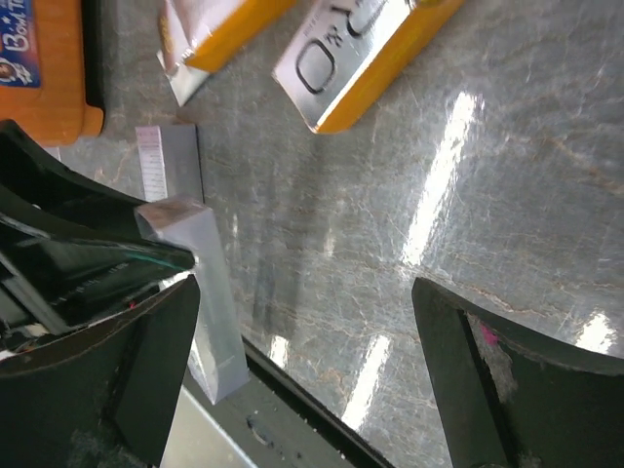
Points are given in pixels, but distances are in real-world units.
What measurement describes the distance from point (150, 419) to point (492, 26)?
217 mm

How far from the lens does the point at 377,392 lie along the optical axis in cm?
28.5

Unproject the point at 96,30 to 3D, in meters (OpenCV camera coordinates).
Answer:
(-0.245, -0.234, 0.431)

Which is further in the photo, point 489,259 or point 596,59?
point 489,259

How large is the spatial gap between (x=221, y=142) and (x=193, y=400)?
1.084 feet

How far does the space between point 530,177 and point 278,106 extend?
0.581 feet

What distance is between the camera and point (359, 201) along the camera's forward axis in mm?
257

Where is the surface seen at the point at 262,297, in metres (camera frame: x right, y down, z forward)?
(-0.043, 0.057, 0.347)

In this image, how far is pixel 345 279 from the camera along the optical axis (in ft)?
0.92

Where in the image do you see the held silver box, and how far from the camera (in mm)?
[210,303], 274 mm

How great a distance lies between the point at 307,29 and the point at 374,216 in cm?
11.8

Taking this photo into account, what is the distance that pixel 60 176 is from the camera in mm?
225

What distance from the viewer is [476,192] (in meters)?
0.21

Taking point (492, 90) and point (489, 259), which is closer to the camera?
point (492, 90)

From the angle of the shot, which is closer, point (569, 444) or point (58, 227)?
point (569, 444)

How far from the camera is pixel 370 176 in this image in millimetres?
247

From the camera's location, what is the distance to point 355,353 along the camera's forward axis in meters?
0.29

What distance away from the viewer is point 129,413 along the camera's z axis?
9.2 centimetres
